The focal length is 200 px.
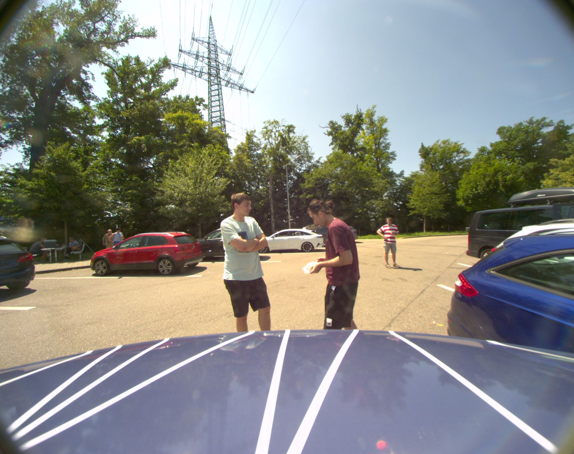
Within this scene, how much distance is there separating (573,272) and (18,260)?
31.8 ft

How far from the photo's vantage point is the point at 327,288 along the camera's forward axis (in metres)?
1.77

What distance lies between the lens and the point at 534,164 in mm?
43202

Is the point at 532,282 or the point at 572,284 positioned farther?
the point at 532,282

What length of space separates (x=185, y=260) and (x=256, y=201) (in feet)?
60.4

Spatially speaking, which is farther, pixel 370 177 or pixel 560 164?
pixel 370 177

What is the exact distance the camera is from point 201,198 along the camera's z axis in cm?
1535

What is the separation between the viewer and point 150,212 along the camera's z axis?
22804 millimetres

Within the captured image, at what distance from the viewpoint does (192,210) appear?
16.9m

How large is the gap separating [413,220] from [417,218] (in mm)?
842

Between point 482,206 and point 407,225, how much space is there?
9773mm

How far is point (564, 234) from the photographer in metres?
3.08

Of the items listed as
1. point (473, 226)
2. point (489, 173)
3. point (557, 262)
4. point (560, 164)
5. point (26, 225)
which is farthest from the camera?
point (489, 173)

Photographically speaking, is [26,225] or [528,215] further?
[26,225]

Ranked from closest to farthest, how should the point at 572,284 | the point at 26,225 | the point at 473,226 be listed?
the point at 572,284 < the point at 473,226 < the point at 26,225

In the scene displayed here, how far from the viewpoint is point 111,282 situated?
682 cm

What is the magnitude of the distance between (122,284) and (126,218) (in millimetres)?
17000

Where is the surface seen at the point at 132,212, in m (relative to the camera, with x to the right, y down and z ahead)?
(-15.14, -1.67, 19.61)

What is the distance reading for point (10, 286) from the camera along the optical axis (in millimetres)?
5068

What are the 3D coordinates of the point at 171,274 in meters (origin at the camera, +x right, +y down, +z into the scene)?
(-3.94, 1.55, 6.82)

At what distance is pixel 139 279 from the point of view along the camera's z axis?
715cm

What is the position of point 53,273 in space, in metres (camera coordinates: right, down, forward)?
(-9.29, 1.75, 8.00)

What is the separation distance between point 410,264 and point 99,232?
82.5 ft
